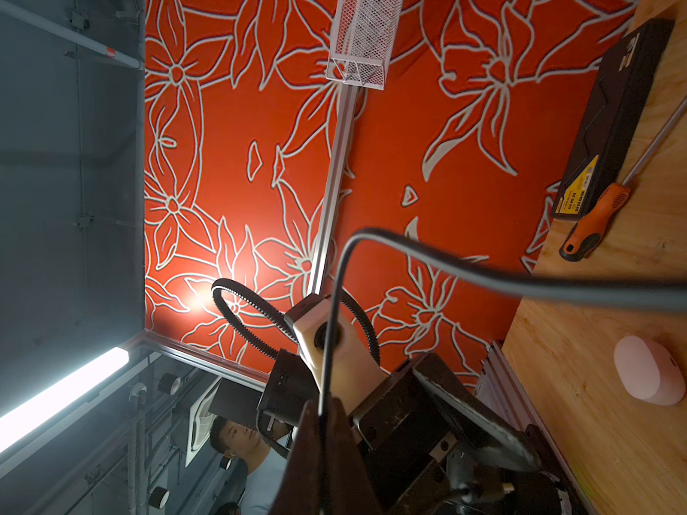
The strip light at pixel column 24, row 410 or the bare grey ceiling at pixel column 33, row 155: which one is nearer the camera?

the strip light

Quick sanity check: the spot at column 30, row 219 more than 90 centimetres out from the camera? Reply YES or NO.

YES

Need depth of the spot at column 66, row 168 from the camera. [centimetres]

215.1 centimetres

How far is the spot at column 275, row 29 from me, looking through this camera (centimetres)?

58.9 centimetres

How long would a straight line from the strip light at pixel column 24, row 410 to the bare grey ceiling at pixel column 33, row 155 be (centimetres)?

233.5 centimetres

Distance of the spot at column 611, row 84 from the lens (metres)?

0.435 metres

